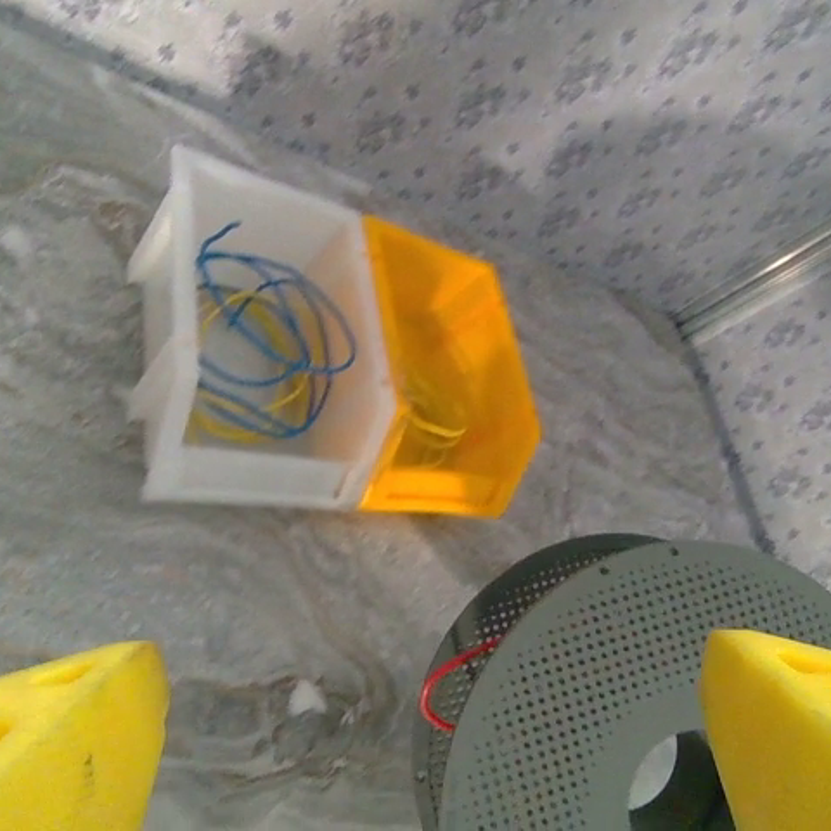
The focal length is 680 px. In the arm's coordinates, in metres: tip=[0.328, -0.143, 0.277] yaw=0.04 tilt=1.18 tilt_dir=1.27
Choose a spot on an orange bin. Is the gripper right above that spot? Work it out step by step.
Orange bin: at (454, 371)
Where the gripper would land: (9, 809)
Offset right in the image ~ 0.206 m
Offset up in the image ~ 0.299 m
Image right, in the arm's axes = (cos(yaw), sin(yaw)) = (cos(0.04), sin(0.04)) = (0.999, 0.040)
Image up, in the arm's axes = (-sin(yaw), cos(yaw)) = (-0.040, 0.999)
Move = offset right * image right + offset up * image up = 0.206 * (0.999, 0.040) + 0.299 * (-0.040, 0.999) = (0.194, 0.307) m
Target = tip + move = (0.328, -0.143) + (0.194, 0.307) = (0.522, 0.164) m
Distance to move = sqrt(0.194**2 + 0.307**2) = 0.363 m
Lined up (within 0.02 m)? 0.363 >= 0.02, so no
